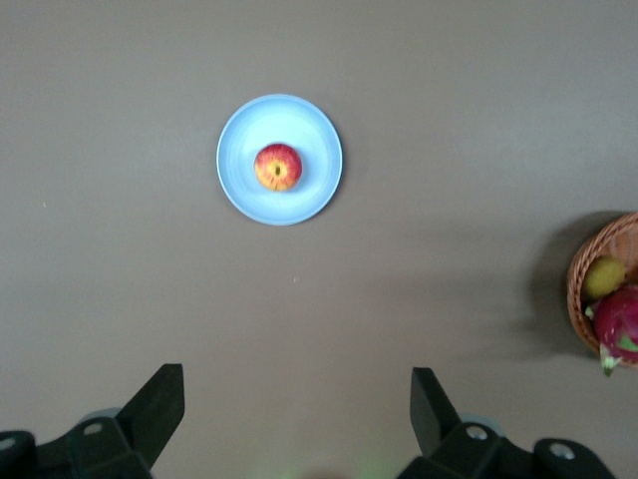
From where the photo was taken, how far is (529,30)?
574mm

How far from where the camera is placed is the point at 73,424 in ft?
2.384

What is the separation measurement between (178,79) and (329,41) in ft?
0.810

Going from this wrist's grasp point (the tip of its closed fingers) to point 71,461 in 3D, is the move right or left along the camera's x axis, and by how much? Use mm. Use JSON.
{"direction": "left", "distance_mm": 51}

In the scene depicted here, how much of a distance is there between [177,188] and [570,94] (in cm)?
63.8

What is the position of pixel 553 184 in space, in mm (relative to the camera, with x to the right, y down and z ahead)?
(367, -95, 607)

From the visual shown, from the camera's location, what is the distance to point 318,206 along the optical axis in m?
0.614

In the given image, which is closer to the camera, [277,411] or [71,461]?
[71,461]

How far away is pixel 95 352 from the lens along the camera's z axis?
0.700m

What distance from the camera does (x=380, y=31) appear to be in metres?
0.586

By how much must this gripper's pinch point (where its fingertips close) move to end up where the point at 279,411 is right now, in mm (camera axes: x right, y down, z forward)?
(-67, 241, 533)

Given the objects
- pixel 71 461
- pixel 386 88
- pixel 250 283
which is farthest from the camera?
pixel 250 283

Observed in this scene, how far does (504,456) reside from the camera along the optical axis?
0.100 metres

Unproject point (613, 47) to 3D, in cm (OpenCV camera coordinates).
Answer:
(43.4, -29.2, 57.1)

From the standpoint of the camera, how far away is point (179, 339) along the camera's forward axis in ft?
2.252

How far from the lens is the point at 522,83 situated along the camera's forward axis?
58.6 cm

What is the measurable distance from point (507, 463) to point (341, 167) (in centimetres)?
53.3

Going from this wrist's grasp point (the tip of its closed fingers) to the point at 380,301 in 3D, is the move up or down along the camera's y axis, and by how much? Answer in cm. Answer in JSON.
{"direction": "down", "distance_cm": 3.6}

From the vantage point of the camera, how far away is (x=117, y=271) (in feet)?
2.209

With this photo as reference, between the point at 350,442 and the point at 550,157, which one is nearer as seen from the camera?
the point at 550,157

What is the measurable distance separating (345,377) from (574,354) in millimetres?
390

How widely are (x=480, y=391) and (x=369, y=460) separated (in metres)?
0.238

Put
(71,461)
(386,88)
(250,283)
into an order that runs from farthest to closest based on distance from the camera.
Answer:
(250,283) > (386,88) > (71,461)

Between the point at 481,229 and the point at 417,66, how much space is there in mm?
275

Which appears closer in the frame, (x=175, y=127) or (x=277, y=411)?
(x=175, y=127)

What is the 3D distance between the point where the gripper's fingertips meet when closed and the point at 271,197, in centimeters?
49.0

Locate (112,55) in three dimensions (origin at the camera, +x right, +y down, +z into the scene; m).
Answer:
(-0.338, -0.303, 0.615)
